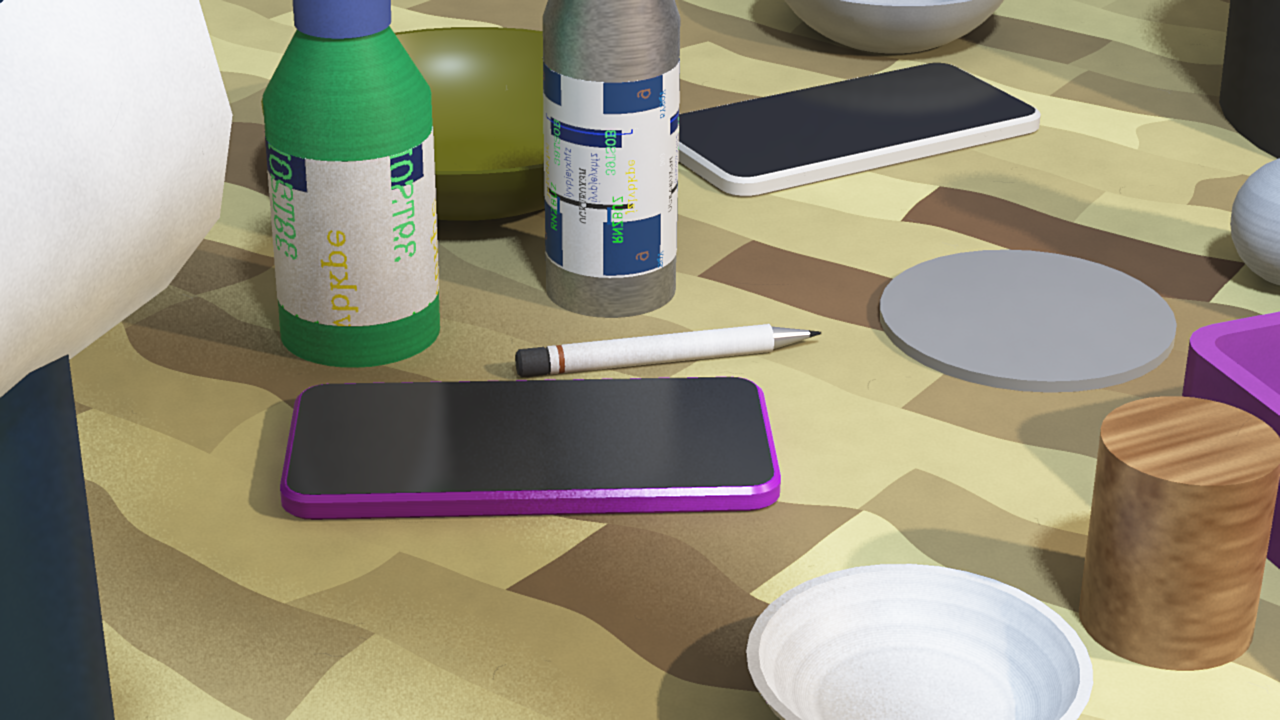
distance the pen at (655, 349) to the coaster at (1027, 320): 13cm.
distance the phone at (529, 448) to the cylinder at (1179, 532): 19cm.
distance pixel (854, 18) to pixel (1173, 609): 44cm.
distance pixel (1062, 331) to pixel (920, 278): 6cm.
